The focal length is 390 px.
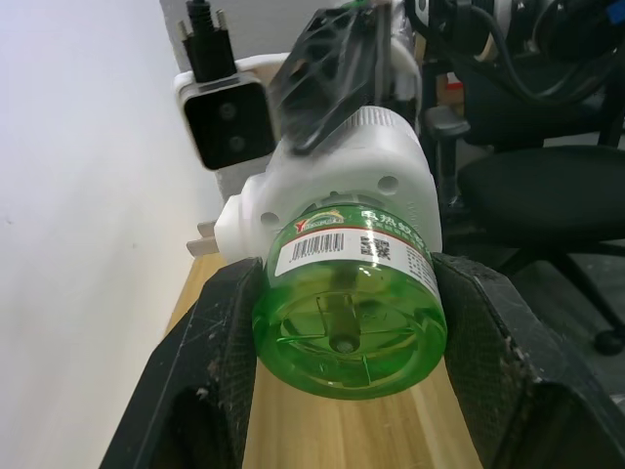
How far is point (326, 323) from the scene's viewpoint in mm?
80

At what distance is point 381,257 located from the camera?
0.077m

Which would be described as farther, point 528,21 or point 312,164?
point 528,21

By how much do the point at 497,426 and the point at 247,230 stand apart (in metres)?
0.085

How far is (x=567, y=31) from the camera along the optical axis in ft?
0.767

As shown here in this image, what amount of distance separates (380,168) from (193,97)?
0.337 ft

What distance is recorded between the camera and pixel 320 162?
0.325ft

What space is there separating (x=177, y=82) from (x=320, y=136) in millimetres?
122

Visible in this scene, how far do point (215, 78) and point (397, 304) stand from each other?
0.142 metres

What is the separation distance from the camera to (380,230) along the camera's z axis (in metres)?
0.085

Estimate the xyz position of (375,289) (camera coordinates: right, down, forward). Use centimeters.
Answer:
(1.2, 1.1, 7.4)

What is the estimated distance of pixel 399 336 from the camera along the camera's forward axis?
3.18 inches

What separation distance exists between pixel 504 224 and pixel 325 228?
890mm

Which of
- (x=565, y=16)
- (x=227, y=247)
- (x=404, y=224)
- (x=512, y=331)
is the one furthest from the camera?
(x=565, y=16)

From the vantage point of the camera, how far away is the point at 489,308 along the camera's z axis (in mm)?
67

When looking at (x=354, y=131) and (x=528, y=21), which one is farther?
(x=528, y=21)

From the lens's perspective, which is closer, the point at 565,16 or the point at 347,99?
the point at 347,99

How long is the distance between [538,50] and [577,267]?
0.892 metres

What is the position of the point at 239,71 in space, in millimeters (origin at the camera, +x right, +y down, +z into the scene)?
(-33, -75, 178)

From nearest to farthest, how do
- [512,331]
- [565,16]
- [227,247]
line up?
[512,331] → [227,247] → [565,16]

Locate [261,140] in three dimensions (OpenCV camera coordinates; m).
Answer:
(-0.024, -0.045, 0.183)

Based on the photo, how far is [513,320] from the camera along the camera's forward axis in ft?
0.209

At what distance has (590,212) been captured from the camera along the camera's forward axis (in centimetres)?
82.6
